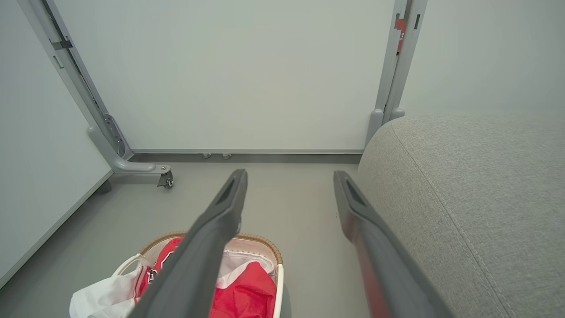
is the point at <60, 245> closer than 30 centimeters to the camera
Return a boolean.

False

